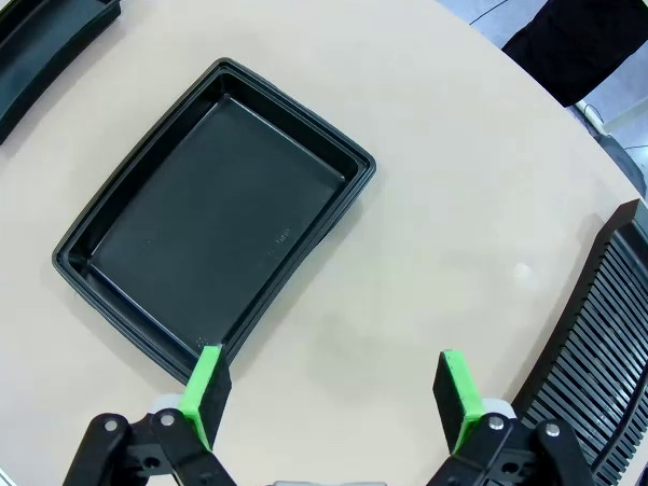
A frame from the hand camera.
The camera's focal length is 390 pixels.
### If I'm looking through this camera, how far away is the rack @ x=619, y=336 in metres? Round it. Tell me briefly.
0.27 m.

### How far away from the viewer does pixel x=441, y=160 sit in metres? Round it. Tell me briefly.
About 0.30 m.

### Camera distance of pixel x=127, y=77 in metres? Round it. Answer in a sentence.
It's about 0.27 m away.

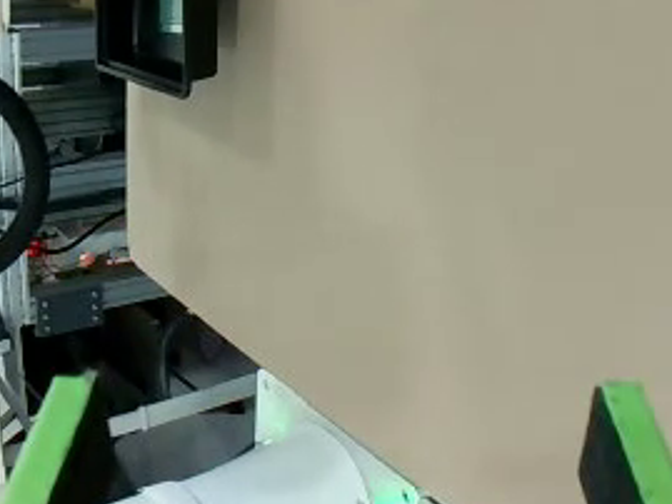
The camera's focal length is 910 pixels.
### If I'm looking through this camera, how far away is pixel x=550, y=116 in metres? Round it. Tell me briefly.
0.38 m.

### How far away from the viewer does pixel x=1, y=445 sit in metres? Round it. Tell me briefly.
About 1.78 m.

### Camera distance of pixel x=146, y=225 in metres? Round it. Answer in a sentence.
It's about 0.73 m away.

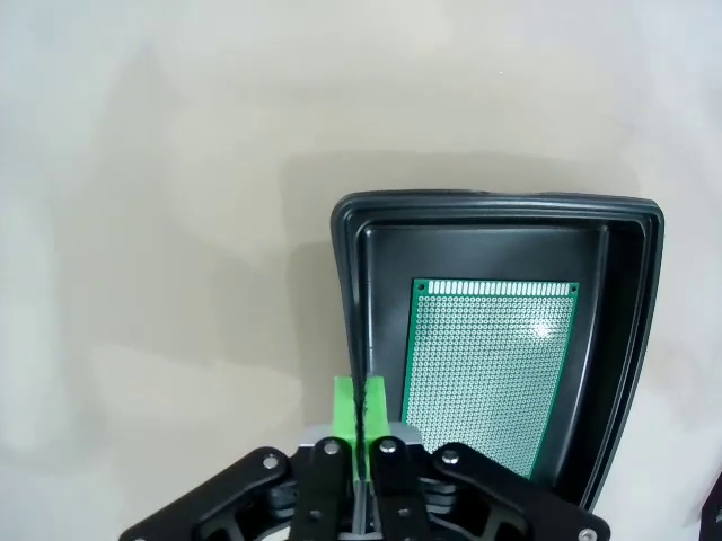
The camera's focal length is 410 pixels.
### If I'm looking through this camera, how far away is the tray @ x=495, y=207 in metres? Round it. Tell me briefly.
0.13 m.

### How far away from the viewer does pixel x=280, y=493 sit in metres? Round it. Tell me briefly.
About 0.09 m.

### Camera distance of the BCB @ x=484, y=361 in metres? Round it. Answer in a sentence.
It's about 0.17 m away.

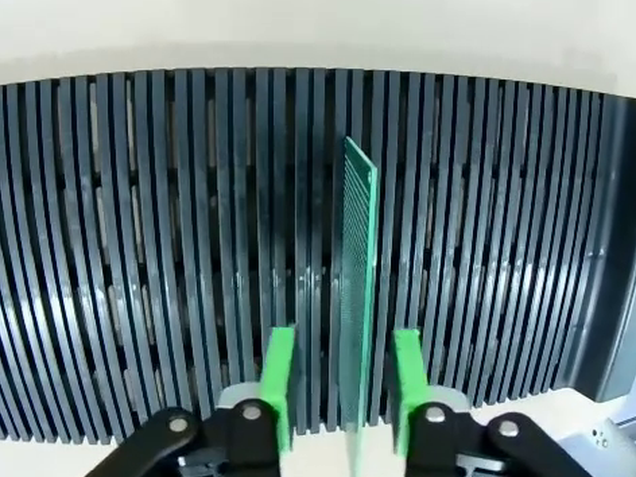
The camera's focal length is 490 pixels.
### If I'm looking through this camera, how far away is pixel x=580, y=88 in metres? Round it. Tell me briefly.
0.23 m.

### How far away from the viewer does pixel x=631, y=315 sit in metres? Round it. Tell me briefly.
About 0.23 m.

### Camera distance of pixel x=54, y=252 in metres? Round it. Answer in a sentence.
It's about 0.19 m away.

